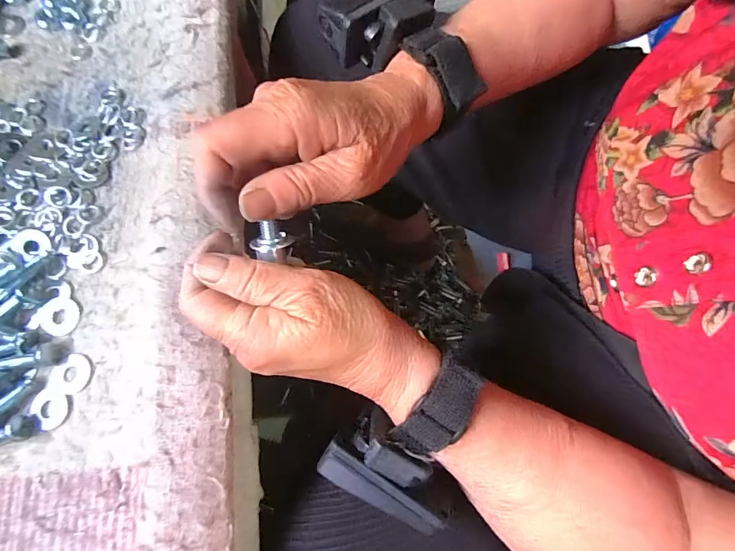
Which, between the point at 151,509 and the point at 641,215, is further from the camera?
the point at 641,215

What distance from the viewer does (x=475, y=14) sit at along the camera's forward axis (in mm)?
226

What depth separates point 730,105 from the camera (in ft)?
0.579

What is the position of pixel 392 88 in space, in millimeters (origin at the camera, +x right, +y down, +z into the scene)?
(13, -95, 197)

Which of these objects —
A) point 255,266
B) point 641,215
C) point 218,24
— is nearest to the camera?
point 255,266

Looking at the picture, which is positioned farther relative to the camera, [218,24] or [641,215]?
[218,24]

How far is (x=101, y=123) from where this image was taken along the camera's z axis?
26.7 centimetres

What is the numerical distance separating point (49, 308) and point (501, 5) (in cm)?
31.9

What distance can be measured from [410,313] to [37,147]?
52.6 cm

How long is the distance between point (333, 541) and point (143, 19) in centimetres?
38.7

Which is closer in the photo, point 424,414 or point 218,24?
point 424,414

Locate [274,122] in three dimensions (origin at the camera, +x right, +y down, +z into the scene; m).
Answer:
(-0.038, -0.063, 0.160)

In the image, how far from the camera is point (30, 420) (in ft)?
0.701

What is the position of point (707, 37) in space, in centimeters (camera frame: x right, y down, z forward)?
(18.2, -12.8, 20.7)

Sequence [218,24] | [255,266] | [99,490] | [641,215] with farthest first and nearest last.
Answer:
[218,24]
[641,215]
[99,490]
[255,266]

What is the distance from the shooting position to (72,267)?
239 mm

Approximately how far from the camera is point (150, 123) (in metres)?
0.265

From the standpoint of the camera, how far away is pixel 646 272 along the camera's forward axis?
22.4 centimetres

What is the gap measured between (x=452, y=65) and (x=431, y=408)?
0.570 ft

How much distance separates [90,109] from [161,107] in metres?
0.053

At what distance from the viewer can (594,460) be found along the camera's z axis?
202 mm

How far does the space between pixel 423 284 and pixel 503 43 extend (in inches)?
18.95

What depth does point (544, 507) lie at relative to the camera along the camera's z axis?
0.192m
